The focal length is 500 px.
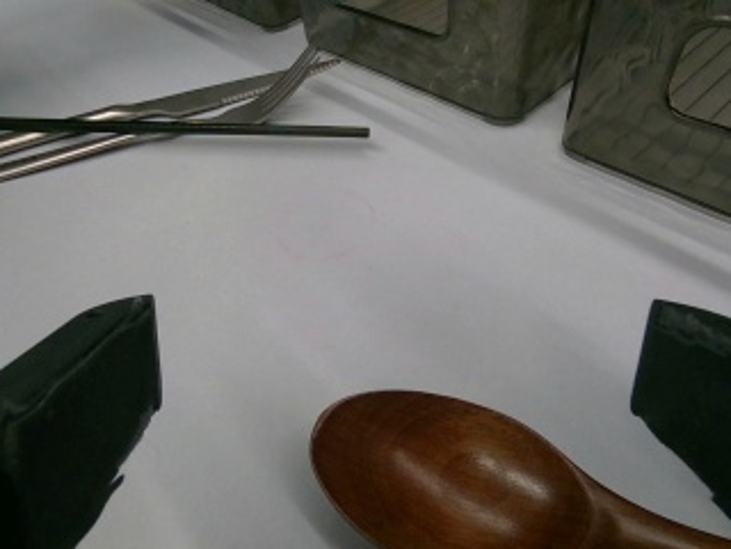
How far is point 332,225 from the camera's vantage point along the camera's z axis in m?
0.195

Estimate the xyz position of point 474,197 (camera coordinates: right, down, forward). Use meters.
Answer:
(0.042, -0.030, 0.195)

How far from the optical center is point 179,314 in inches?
6.88

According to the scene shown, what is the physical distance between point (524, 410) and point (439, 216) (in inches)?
3.20

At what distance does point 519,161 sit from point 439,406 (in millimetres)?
122

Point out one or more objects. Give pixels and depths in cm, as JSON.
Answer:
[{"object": "spoon", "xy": [455, 474], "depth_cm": 11.3}]

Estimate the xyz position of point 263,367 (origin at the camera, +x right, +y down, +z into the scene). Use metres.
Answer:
(-0.032, 0.029, 0.157)

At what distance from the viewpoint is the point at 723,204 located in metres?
0.173

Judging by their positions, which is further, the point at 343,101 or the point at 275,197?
the point at 343,101

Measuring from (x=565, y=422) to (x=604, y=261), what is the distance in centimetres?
6.1

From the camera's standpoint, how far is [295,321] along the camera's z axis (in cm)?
16.7

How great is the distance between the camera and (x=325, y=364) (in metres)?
0.155

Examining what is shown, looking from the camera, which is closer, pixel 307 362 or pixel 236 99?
pixel 307 362

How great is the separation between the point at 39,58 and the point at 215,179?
0.227m

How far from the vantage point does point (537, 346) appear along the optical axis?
151 millimetres

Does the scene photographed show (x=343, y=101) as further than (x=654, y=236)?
Yes

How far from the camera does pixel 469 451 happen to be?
0.116 m

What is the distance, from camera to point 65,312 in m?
0.182
